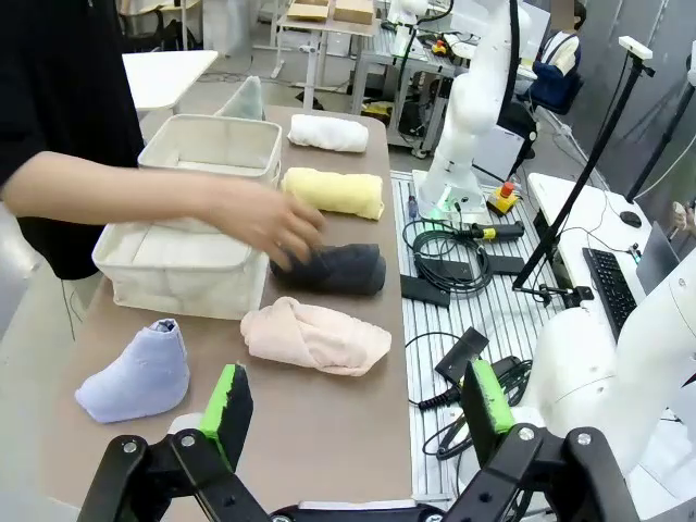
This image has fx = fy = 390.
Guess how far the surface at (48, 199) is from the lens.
About 0.400 m.
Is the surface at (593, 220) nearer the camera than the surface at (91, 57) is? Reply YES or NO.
NO.
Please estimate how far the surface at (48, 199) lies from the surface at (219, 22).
That's roughly 3.596 m.
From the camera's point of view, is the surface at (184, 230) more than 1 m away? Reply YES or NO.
NO.
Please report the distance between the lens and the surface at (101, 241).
0.568 m or so.
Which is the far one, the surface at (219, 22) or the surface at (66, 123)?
The more distant is the surface at (219, 22).
